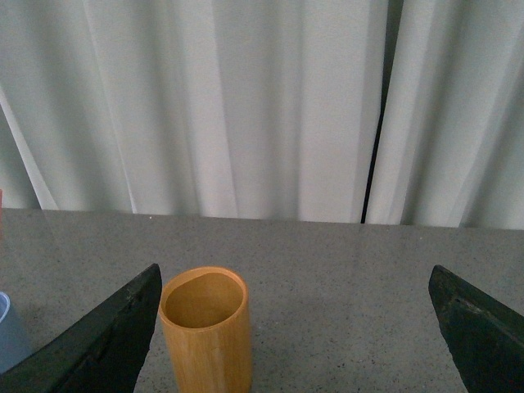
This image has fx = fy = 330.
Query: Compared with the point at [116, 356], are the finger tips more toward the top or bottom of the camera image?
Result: top
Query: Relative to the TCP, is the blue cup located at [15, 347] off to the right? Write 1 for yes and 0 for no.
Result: 0
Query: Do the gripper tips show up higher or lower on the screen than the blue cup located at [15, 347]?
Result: higher
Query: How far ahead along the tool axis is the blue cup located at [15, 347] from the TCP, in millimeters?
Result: approximately 137 millimeters
